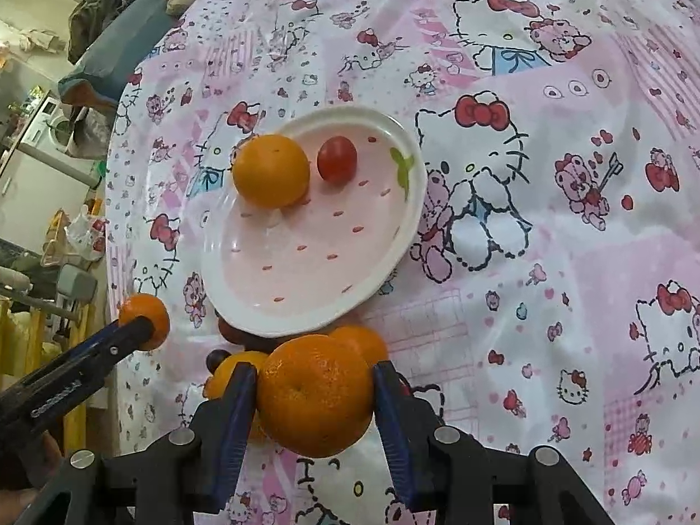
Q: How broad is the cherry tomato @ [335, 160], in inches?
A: about 1.2 inches
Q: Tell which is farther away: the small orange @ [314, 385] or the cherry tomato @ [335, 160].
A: the cherry tomato
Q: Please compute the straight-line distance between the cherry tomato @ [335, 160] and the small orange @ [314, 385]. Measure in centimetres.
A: about 19.7 centimetres
